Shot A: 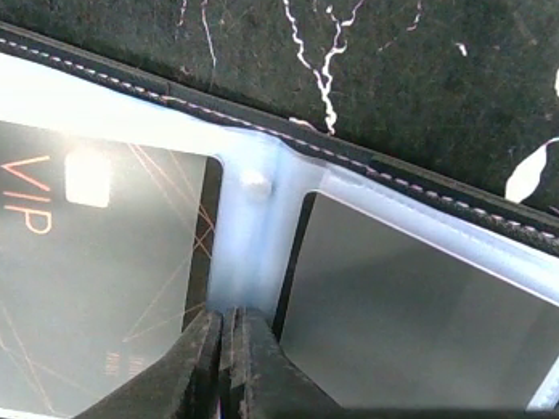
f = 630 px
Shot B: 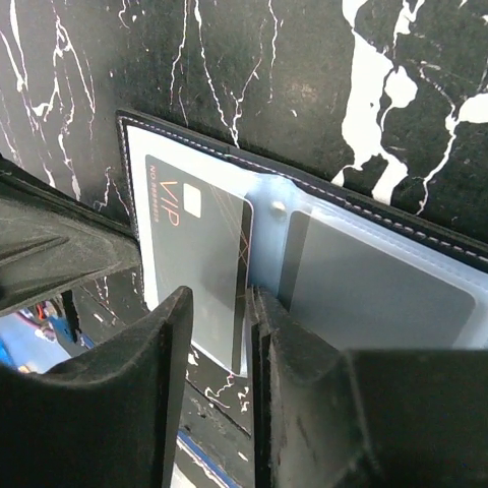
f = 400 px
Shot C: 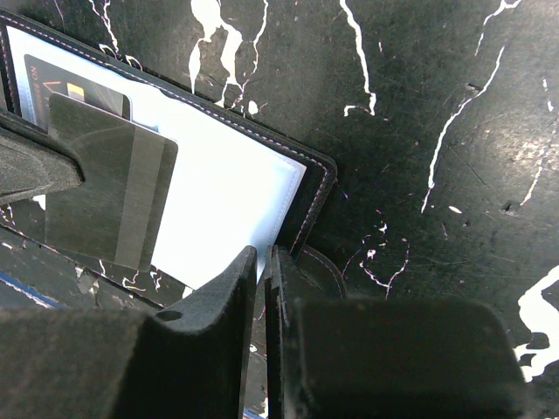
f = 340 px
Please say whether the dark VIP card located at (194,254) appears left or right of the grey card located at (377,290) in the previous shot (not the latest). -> left
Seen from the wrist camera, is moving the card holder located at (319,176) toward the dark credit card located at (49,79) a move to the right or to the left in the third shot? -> left
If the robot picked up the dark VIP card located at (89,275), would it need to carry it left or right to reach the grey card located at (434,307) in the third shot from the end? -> right
